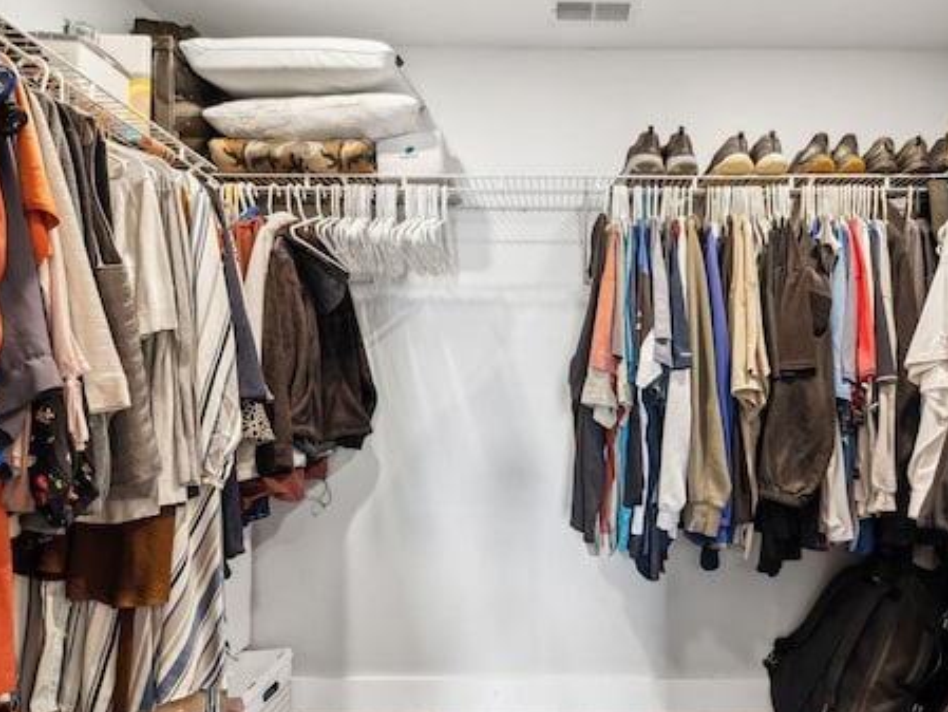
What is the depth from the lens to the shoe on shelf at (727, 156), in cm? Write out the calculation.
Edge pixels: (706, 169), (754, 169)
Actual span parallel to the image plane ≈ 13.6 cm
Span in the image = 754 - 706 = 48 px
Focal length ≈ 700 px
Distance from the camera = focal length · actual span / span in the image = 700 · 13.6 / 48 = 198.3 cm
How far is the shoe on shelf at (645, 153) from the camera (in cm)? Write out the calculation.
Edge pixels: (648, 125), (648, 174)
Actual span parallel to the image plane ≈ 14.1 cm
Span in the image = 174 - 125 = 49 px
Distance from the camera = focal length · actual span / span in the image = 700 · 14.1 / 49 = 201.4 cm
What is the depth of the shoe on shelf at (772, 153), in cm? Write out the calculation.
Edge pixels: (770, 130), (770, 174)
Actual span parallel to the image plane ≈ 12.5 cm
Span in the image = 174 - 130 = 44 px
Distance from the camera = focal length · actual span / span in the image = 700 · 12.5 / 44 = 198.9 cm
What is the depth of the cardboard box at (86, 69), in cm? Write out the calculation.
Edge pixels: (37, 33), (128, 103)
Actual span parallel to the image plane ≈ 24.8 cm
Span in the image = √((128 - 37)² + (103 - 33)²) = 115 px
Distance from the camera = focal length · actual span / span in the image = 700 · 24.8 / 115 = 151.0 cm
